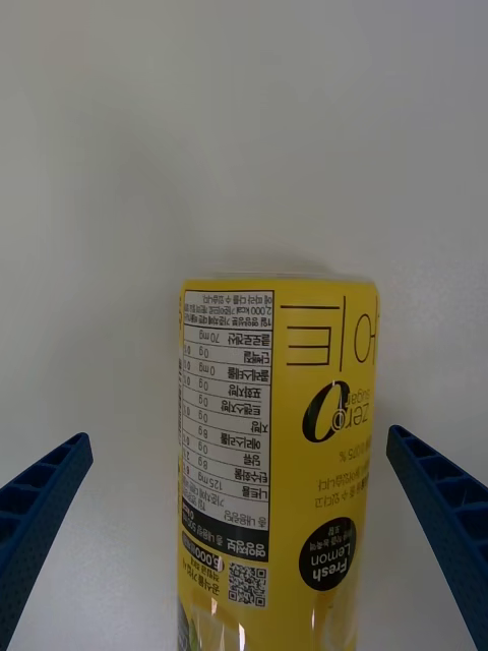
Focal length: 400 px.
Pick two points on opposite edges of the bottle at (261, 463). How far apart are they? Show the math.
True size ≈ 5.9 cm
Edge pixels: (179, 463), (369, 464)
Apparent size = √((369 - 179)² + (464 - 463)²) = 190 px
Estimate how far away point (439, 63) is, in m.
0.144
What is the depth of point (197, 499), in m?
0.117
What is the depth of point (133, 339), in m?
0.168
